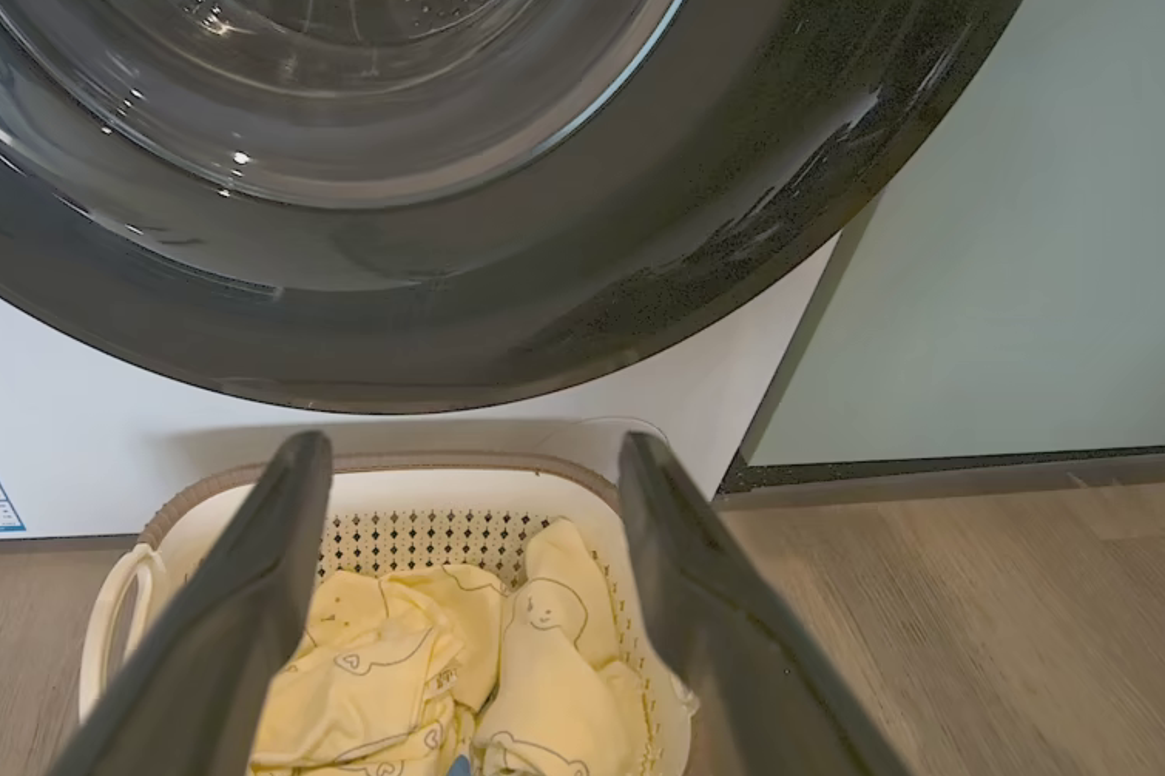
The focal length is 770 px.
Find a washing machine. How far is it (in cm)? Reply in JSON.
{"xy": [232, 128], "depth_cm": 36.9}
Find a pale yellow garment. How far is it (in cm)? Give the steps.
Position in the image: (562, 725)
Opposite edges: (501, 671), (638, 678)
Apparent size = √((638 − 501)² + (678 − 671)²) = 137 px
Physical size ≈ 7.5 cm
Depth = focal length × physical size ÷ apparent size = 770 × 7.5 ÷ 137 = 42.2 cm
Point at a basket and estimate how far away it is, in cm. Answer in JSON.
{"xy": [431, 509], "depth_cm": 50.5}
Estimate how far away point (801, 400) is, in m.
0.546
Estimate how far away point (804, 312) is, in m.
0.489
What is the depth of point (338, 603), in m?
0.514
